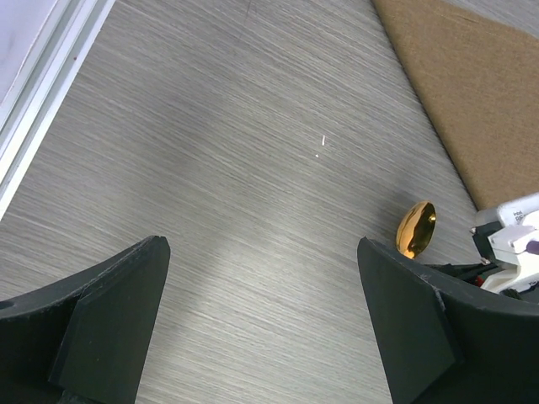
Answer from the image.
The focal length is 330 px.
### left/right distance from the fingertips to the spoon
15.3 cm right

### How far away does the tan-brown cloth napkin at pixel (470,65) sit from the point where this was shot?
around 36.8 cm

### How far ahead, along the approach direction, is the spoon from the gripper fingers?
around 11.3 cm

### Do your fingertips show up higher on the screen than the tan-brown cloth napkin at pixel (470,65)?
no

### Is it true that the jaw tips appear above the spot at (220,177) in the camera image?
no

